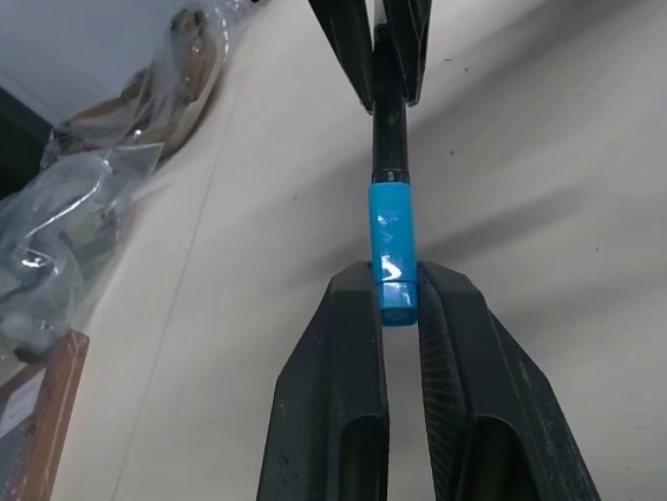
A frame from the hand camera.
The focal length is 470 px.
**Which one's further back, the spot at pixel column 221, row 343 or the spot at pixel column 662, row 423?
Options: the spot at pixel column 662, row 423 | the spot at pixel column 221, row 343**
the spot at pixel column 221, row 343

**Checking: how far is the spot at pixel column 625, row 23 from my camera right now?
Options: 10.0cm | 19.6cm | 2.6cm | 5.1cm**
19.6cm

**What's the spatial distance between the light-blue cap located at column 392, row 245 and the spot at pixel column 509, row 297?
Options: 32.9cm | 7.6cm | 15.8cm | 68.4cm**
7.6cm

**Which has the larger depth value, the spot at pixel column 542, row 215 or the light-blue cap located at column 392, row 245?
Options: the spot at pixel column 542, row 215 | the light-blue cap located at column 392, row 245**
the spot at pixel column 542, row 215

